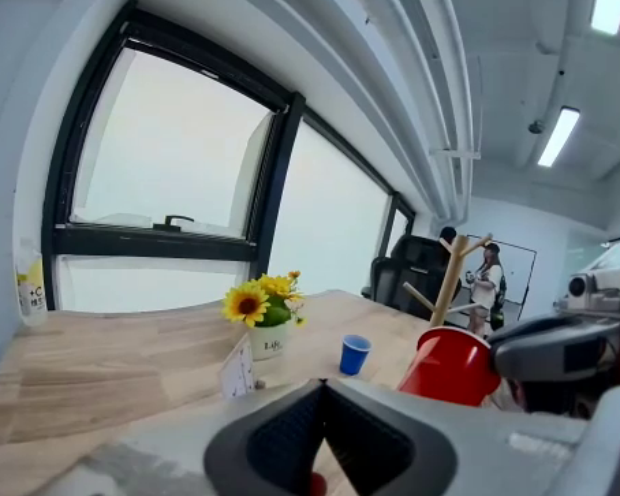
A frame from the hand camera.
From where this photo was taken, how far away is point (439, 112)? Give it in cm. 107.1 centimeters.
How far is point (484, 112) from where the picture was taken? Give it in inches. It's 76.0 inches away.
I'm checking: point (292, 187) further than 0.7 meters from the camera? Yes.
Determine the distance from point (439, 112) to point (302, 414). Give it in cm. About 159.8 centimeters, straight-line.
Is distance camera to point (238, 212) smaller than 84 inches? Yes.
